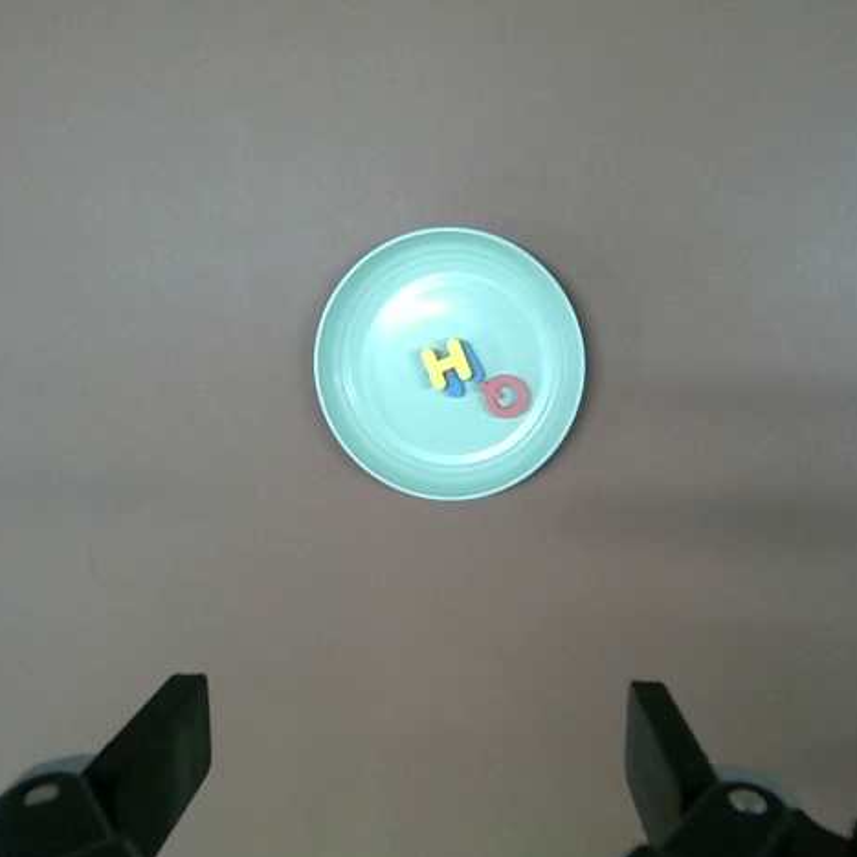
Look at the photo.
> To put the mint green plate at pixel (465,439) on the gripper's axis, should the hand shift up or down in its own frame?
Up.
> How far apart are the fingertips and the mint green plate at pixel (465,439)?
About 39.0 centimetres.
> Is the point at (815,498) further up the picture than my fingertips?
Yes.
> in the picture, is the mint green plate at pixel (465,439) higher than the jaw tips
Yes.
